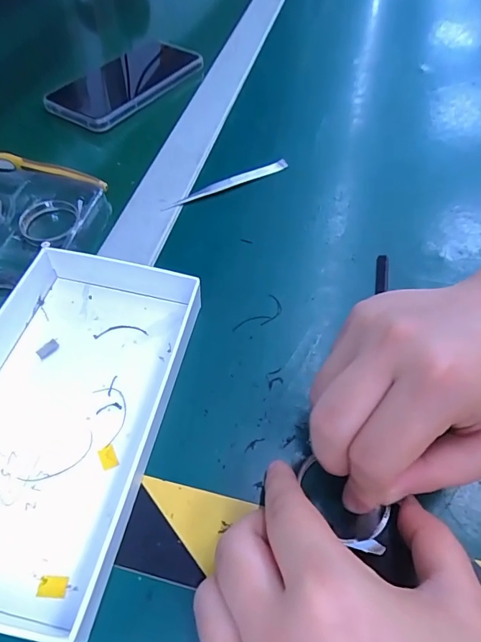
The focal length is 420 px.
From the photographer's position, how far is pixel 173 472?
207 mm

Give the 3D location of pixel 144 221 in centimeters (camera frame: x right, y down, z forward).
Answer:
(-7.0, -7.3, 30.8)

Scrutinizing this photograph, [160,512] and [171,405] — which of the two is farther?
[171,405]

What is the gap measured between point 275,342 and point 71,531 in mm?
140

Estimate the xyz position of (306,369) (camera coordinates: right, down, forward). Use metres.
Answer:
(0.037, 0.028, 0.239)

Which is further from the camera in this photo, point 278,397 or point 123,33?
point 123,33

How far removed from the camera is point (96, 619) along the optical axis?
0.172 meters

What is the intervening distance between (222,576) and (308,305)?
0.161 m

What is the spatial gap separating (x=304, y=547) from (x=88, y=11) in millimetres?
1154

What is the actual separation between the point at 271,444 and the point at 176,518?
57mm

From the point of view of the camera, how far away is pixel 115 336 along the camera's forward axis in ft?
0.812

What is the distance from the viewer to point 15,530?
18.8 centimetres

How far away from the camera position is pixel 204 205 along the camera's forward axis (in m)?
0.316

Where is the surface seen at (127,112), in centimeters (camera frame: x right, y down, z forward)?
(-10.7, -19.7, 39.8)

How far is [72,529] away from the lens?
0.621 ft

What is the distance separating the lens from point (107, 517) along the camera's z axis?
19.2 centimetres

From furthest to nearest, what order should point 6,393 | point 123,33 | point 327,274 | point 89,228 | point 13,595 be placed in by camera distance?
point 123,33
point 89,228
point 327,274
point 6,393
point 13,595

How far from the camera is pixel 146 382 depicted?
232 mm

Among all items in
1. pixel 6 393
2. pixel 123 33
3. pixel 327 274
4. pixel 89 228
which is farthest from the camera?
pixel 123 33

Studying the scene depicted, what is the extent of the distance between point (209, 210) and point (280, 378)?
14.4 cm

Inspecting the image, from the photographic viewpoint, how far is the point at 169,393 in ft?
0.756

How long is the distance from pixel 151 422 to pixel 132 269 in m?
0.089

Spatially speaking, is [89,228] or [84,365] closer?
[84,365]
